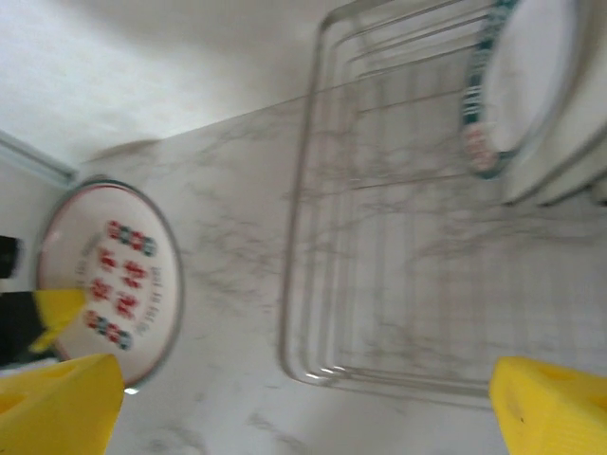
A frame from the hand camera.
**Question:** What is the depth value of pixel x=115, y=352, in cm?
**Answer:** About 31.9 centimeters

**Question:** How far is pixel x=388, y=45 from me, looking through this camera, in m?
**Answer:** About 0.458 meters

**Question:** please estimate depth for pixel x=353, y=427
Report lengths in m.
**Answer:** About 0.358 meters

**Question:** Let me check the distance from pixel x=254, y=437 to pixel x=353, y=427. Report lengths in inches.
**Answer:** About 4.5 inches

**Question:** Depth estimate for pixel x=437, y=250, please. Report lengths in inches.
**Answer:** About 15.1 inches

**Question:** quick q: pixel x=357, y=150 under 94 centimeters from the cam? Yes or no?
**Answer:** Yes

